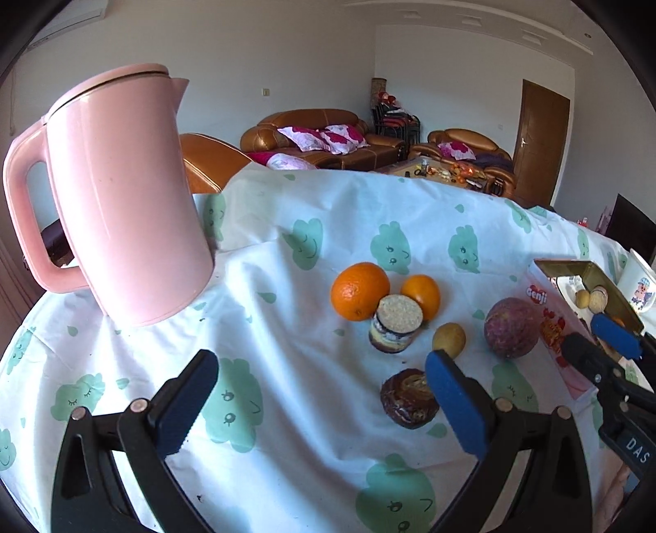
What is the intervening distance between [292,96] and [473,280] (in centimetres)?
312.0

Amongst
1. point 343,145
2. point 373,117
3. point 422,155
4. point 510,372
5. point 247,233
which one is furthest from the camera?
point 373,117

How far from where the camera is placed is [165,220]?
17.4 cm

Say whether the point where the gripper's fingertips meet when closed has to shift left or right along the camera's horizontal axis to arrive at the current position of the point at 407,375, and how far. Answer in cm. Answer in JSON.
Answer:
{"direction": "right", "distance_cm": 5.3}

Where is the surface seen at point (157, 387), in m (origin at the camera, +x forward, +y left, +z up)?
(0.140, 0.118, -0.077)

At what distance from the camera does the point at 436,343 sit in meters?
0.16

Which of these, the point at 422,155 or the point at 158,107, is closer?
the point at 158,107

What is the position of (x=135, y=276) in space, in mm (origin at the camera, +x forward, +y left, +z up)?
(167, 154, 3)

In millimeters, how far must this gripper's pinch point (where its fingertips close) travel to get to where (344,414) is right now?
48

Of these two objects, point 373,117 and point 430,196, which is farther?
point 373,117

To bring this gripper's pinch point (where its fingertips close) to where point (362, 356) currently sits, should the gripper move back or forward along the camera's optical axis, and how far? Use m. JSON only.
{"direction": "forward", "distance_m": 0.040}

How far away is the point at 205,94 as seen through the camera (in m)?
1.63

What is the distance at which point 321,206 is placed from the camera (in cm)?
25.9

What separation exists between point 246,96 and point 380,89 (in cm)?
280.2

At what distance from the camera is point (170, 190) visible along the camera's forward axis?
0.17 meters

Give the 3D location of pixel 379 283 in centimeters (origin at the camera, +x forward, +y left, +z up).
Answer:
(17.9, -4.3, -0.2)

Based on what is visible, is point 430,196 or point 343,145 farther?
point 343,145

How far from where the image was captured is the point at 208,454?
0.11 metres

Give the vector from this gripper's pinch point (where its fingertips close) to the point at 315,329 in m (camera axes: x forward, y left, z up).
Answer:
(0.054, 0.004, -0.001)

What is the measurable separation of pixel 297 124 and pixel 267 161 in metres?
1.53

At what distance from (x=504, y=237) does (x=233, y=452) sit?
355mm

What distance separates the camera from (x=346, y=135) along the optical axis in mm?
2546

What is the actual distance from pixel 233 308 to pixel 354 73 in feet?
14.21

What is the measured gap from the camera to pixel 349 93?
3.08 metres

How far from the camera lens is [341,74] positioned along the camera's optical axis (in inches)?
109.12

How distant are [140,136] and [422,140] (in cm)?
460.8

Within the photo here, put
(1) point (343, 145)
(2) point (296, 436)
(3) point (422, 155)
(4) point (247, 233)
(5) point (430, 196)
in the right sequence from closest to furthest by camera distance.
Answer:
(2) point (296, 436) < (4) point (247, 233) < (5) point (430, 196) < (1) point (343, 145) < (3) point (422, 155)
